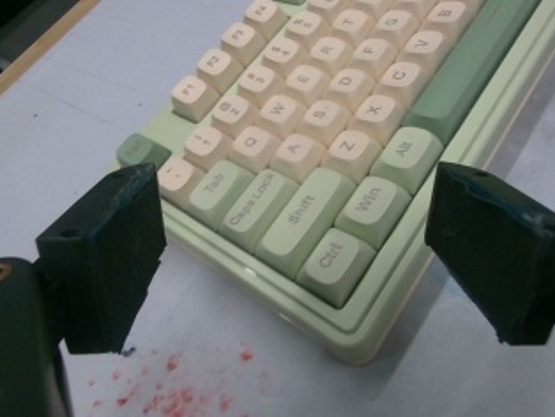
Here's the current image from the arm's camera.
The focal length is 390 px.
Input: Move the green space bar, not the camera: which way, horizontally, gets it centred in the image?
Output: left
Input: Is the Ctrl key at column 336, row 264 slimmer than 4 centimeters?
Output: yep
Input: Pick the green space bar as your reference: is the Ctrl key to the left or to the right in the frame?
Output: left
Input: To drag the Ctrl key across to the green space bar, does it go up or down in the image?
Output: up
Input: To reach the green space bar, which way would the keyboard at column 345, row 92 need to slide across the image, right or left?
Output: right
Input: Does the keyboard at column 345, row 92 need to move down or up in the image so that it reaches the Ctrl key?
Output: down
